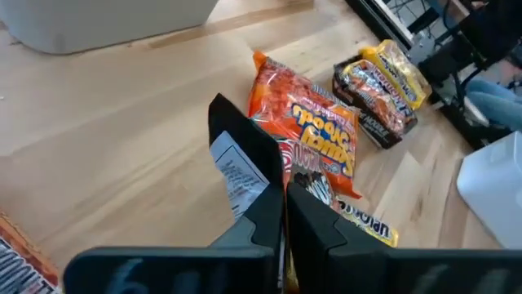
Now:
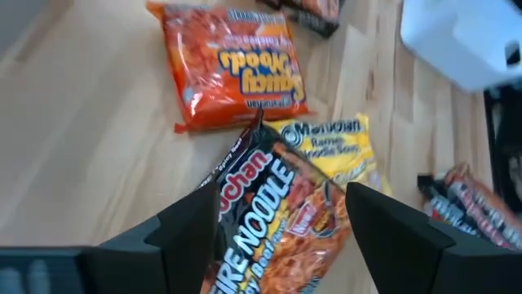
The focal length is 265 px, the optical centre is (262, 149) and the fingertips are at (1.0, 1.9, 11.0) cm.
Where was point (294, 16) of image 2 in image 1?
[362, 118]
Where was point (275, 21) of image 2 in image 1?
[346, 109]
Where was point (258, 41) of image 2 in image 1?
[328, 113]
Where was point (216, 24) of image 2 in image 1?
[300, 86]
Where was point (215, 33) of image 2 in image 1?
[297, 91]
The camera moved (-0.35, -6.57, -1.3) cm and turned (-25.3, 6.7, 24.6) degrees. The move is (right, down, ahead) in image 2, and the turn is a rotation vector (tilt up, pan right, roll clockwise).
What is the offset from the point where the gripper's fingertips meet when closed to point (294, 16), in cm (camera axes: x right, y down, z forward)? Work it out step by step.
In image 1: (362, 118)
Lens distortion: small
Corrected for the turn = (362, 118) rotated by (25.3, -6.7, -24.6) degrees = (292, -51)
Disparity in y = -51 - 16 = -67 px
Pixels from centre = -51 - 149 = -200 px
Depth = (focal length × move down - pixels from centre × move ahead) / disparity = (265 × (-6.57) - (-200) × (-1.3)) / (-67) = (-1741.05 - 260) / (-67) = -2001.05 / (-67) = 29.9 cm
Right of the camera = (x - centre x) × depth / focal length = (294 - 262) × 29.9 / 265 = 3.6 cm
Down from the camera = (y - centre y) × depth / focal length = (16 - 149) × 29.9 / 265 = -15.0 cm
From the fingertips = (right, down, depth) - fingertips = (3.6, -15.0, 29.9) - (1.0, 1.9, 11.0) = (2.6, -16.9, 18.9) cm
Between the fingers? no
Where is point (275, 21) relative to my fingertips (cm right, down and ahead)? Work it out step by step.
In image 1: (346, 109)
Lens distortion: small
Corrected for the turn = (346, 109) rotated by (25.3, -6.7, -24.6) degrees = (271, -56)
Disparity in y = -56 - 21 = -77 px
Pixels from centre = -56 - 149 = -205 px
Depth = (focal length × move down - pixels from centre × move ahead) / disparity = (265 × (-6.57) - (-205) × (-1.3)) / (-77) = (-1741.05 - 266.5) / (-77) = -2007.55 / (-77) = 26.1 cm
Right of the camera = (x - centre x) × depth / focal length = (275 - 262) × 26.1 / 265 = 1.3 cm
Down from the camera = (y - centre y) × depth / focal length = (21 - 149) × 26.1 / 265 = -12.6 cm
From the fingertips = (right, down, depth) - fingertips = (1.3, -12.6, 26.1) - (1.0, 1.9, 11.0) = (0.3, -14.5, 15.1) cm
Between the fingers? no
